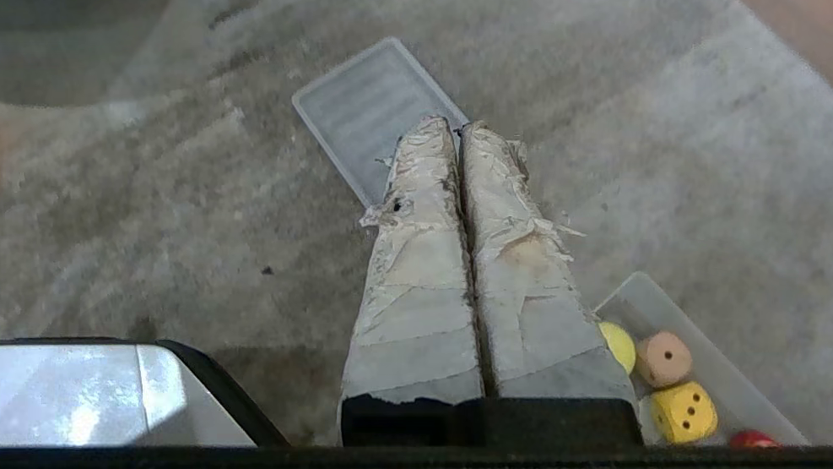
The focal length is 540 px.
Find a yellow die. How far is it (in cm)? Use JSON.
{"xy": [685, 413], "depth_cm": 54.7}
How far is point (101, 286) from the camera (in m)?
0.69
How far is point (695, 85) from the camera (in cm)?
75.1
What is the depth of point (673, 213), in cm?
68.1
